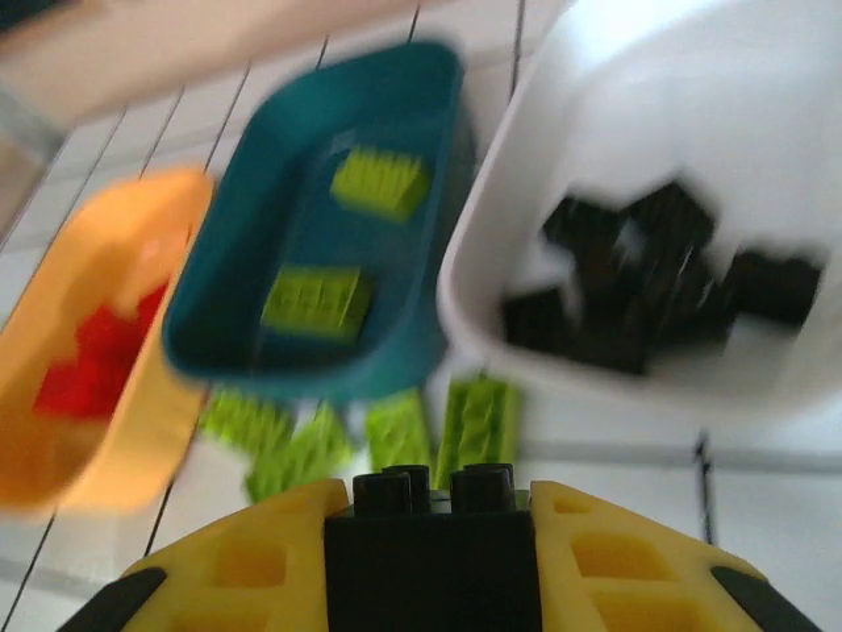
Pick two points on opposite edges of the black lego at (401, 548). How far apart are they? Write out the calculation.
Actual span ≈ 2.7 cm
Opposite edges: (324, 548), (534, 548)
Span in pixels = 534 - 324 = 210 px
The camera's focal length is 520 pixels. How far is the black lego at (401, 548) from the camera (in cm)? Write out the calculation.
Distance from the camera = focal length × actual span / span in pixels = 520 × 2.7 / 210 = 6.7 cm
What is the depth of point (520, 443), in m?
0.25
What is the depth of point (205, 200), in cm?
34.1
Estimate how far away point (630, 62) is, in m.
0.31
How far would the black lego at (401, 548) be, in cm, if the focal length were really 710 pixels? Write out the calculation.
Distance from the camera = focal length × actual span / span in pixels = 710 × 2.7 / 210 = 9.1 cm
